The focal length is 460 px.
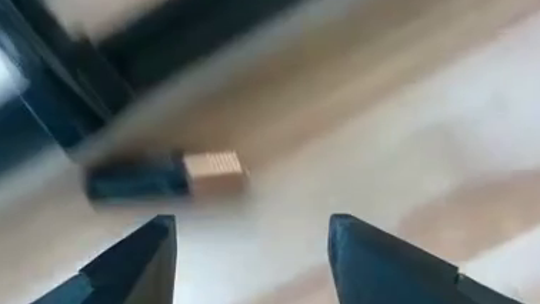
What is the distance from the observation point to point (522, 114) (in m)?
0.143

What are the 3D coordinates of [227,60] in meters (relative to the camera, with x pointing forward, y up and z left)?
(0.139, 0.027, 0.013)

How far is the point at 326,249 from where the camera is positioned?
14.5 cm

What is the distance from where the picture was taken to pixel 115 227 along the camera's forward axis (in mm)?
143

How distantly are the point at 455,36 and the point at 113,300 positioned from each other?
0.121 m

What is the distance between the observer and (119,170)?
13.9 centimetres

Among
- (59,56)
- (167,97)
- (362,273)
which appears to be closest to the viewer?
(362,273)

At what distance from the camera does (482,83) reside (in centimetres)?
14.2

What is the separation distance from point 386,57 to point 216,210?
2.69 inches

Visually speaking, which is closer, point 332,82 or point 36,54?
point 36,54

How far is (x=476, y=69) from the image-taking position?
0.463 ft

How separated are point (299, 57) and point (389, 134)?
0.035 meters

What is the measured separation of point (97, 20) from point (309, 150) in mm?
71

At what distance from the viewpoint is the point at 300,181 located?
143mm

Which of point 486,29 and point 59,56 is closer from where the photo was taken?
point 59,56

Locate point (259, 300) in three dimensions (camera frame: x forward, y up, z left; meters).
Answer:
(0.147, -0.047, 0.004)

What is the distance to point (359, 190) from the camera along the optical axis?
0.144m
